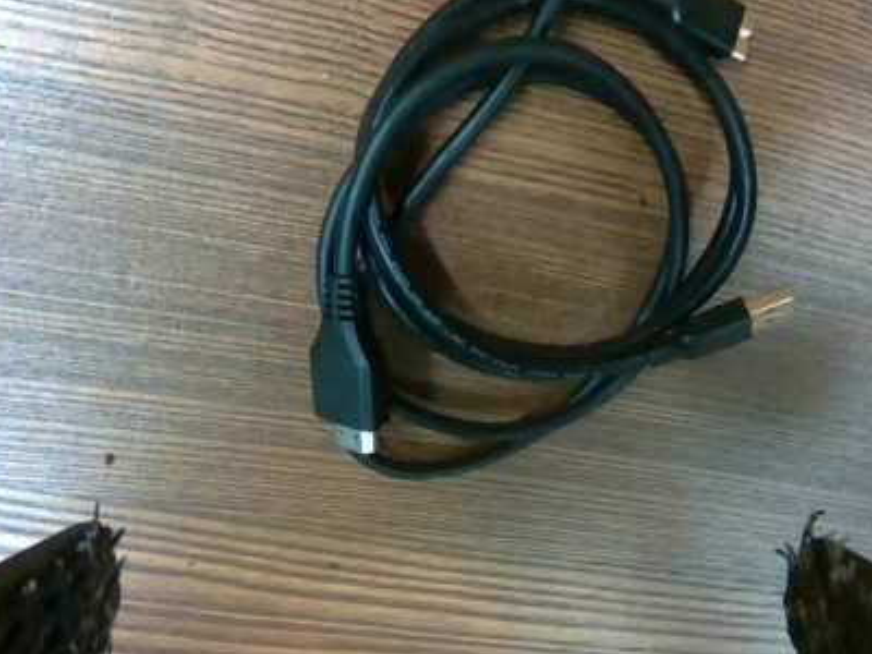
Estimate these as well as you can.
Distance from the claw tips to the gold-tipped plug near 770,306 is estimated at 13.0cm.
